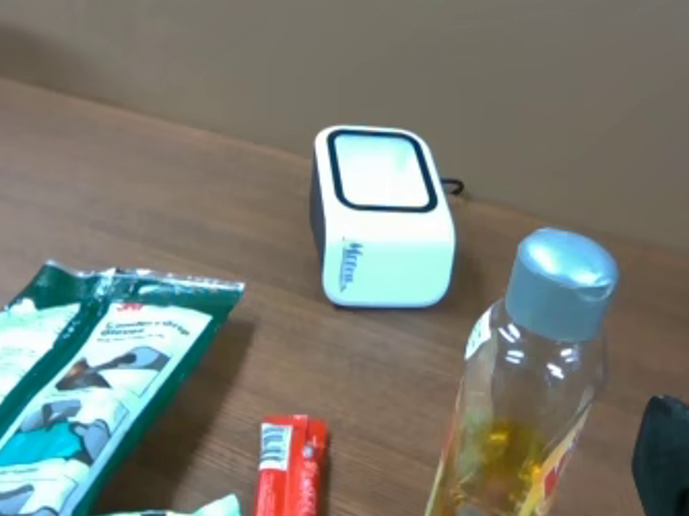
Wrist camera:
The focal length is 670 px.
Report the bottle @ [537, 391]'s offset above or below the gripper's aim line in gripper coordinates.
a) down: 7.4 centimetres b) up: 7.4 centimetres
a
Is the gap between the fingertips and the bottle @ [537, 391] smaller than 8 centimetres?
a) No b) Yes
a
